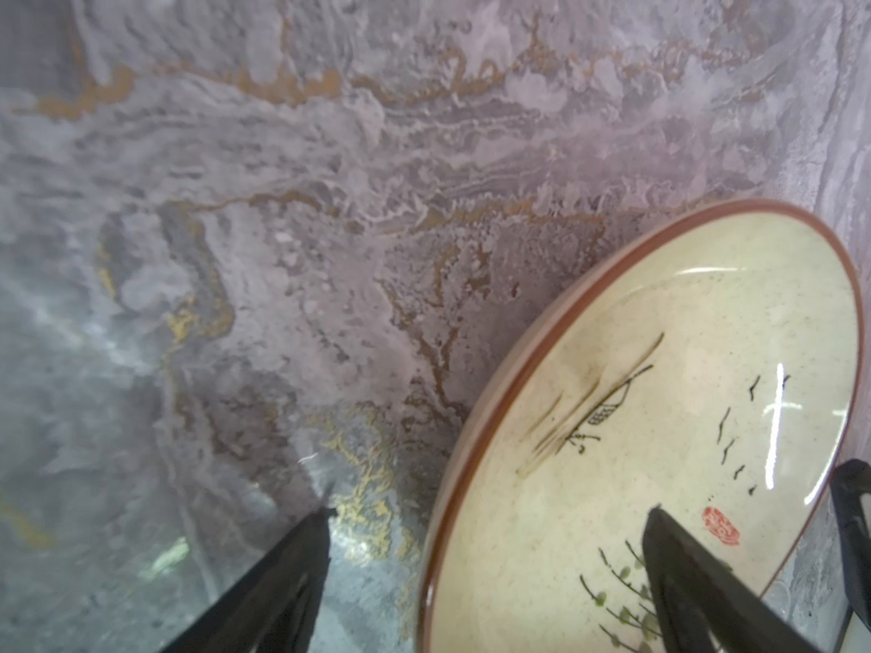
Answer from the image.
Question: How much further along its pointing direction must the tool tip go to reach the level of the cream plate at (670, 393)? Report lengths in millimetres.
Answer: 47 millimetres

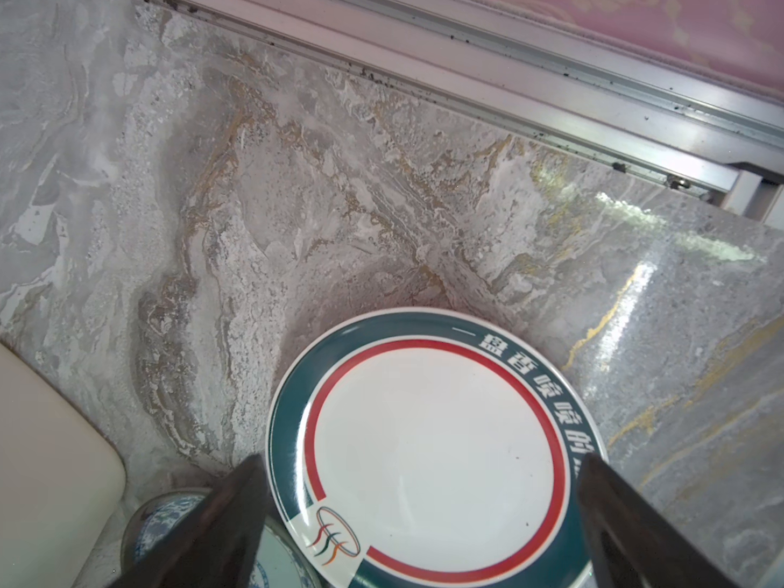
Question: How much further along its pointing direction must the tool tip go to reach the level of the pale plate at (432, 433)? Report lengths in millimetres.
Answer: 79 millimetres

